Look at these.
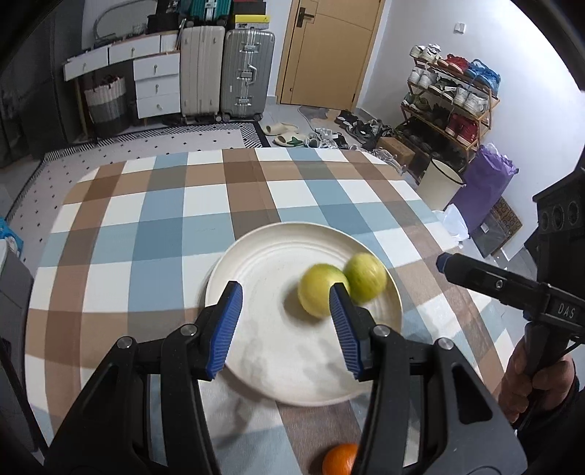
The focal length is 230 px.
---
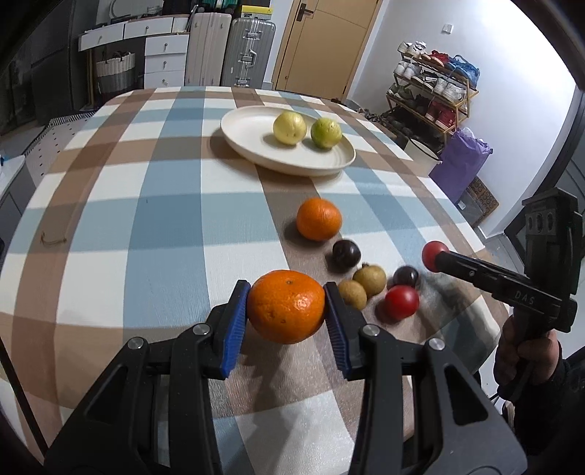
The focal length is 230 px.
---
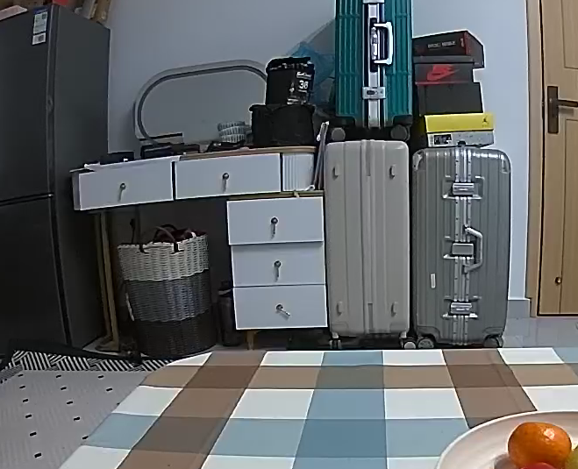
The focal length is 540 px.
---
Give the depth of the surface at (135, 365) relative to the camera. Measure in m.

Somewhere near 1.94 m.

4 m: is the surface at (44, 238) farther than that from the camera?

nope

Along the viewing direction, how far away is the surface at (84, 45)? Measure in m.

About 2.20 m.

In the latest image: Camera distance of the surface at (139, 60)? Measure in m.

2.43 m from the camera.

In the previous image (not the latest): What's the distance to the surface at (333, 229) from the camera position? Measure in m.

I'd estimate 0.19 m.

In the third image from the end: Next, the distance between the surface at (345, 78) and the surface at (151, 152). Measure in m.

approx 2.02 m

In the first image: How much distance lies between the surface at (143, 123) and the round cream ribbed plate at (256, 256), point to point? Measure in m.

Close to 1.80 m.

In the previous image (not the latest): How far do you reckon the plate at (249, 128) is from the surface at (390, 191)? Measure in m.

The distance is about 0.24 m.

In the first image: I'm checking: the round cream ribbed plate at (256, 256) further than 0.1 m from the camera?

yep

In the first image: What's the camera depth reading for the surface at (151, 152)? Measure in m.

Depth: 1.14 m.

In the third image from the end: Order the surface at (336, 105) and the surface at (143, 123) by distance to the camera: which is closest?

It looks like the surface at (143, 123) is nearer.

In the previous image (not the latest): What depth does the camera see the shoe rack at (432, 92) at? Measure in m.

Close to 1.10 m.

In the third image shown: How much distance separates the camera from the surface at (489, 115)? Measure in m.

I'd say 1.89 m.

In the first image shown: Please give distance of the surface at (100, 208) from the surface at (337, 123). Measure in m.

Somewhere around 2.00 m.

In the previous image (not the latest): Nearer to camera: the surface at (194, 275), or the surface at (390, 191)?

The surface at (194, 275), it seems.

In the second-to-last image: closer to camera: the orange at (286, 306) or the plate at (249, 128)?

The orange is closer.

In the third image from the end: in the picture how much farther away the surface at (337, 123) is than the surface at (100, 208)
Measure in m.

About 1.60 m.

